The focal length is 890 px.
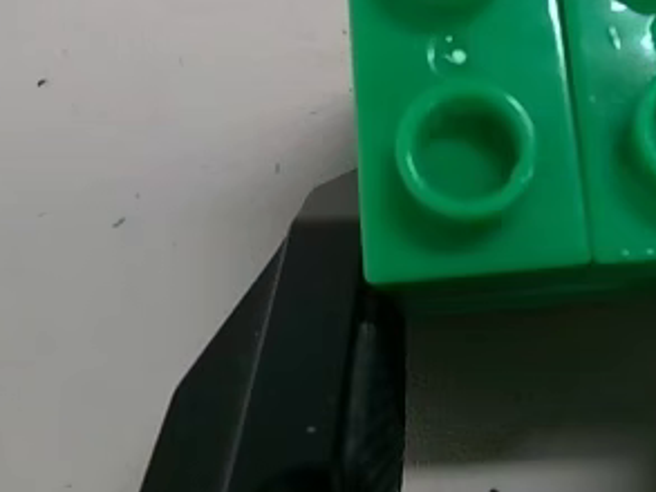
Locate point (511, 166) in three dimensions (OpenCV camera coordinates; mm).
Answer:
(14, -6, 68)

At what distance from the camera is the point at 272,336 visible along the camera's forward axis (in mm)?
72

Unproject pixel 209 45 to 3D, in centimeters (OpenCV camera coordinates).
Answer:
(-1.5, -2.6, 11.5)

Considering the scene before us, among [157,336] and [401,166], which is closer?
[401,166]

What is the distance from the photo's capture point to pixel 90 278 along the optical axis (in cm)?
10.9

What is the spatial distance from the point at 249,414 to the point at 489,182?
0.082 feet

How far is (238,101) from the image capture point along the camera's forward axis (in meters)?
0.112

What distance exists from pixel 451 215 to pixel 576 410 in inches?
1.35

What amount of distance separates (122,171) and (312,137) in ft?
0.077

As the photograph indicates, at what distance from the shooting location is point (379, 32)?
0.235 ft

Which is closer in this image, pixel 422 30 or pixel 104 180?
pixel 422 30

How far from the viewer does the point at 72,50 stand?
118 millimetres

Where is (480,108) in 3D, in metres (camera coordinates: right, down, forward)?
(0.012, -0.011, 0.068)

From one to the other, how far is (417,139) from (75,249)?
5.6cm

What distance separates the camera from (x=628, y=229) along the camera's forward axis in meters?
0.066

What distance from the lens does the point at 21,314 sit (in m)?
0.109

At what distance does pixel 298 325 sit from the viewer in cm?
7.3

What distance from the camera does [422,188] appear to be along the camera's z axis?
6.7 centimetres

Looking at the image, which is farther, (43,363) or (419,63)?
(43,363)

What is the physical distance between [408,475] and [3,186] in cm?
6.1
